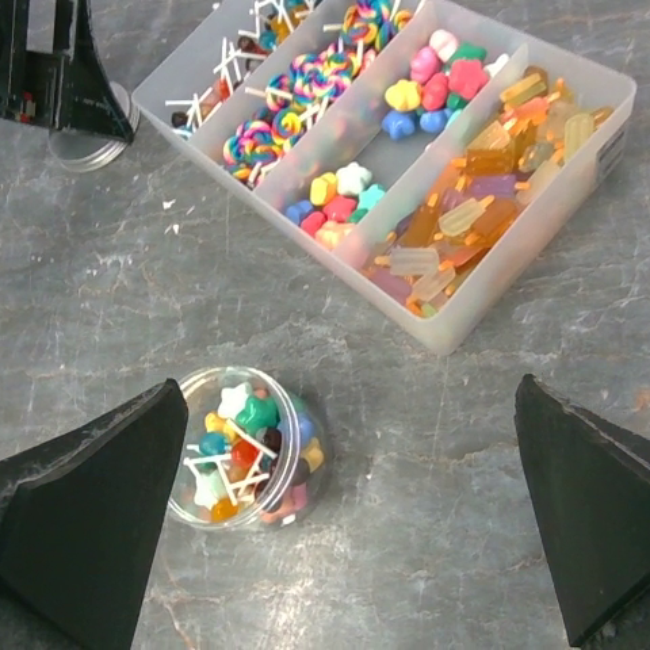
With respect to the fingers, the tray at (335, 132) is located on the left.
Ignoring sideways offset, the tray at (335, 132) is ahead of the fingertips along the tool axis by 0.250 m.
